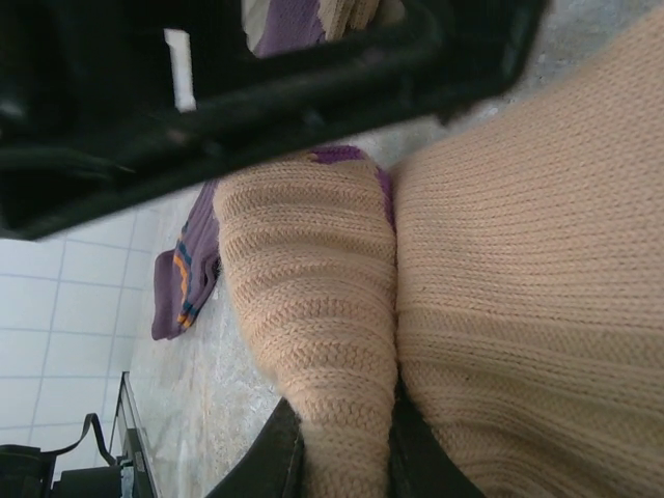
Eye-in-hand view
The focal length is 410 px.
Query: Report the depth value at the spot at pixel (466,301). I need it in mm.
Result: Somewhere near 81 mm.
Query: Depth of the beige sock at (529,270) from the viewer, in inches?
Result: The camera is 2.9 in from the beige sock at (529,270).
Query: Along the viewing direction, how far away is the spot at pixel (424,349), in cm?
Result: 8.5 cm.
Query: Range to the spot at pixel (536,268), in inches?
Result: Its depth is about 2.8 in.
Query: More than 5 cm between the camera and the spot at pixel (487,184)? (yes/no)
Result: Yes
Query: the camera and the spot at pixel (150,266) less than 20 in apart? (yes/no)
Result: No
